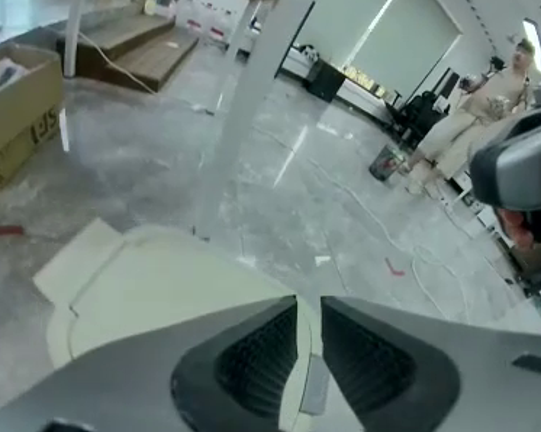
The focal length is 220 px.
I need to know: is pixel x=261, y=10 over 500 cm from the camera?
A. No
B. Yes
A. No
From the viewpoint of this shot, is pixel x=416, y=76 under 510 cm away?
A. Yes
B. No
A. Yes
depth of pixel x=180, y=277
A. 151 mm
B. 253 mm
B. 253 mm
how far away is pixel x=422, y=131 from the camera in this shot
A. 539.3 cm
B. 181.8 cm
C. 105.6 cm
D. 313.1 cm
D. 313.1 cm
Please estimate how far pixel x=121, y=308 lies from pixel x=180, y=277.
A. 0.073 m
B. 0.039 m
A. 0.073 m
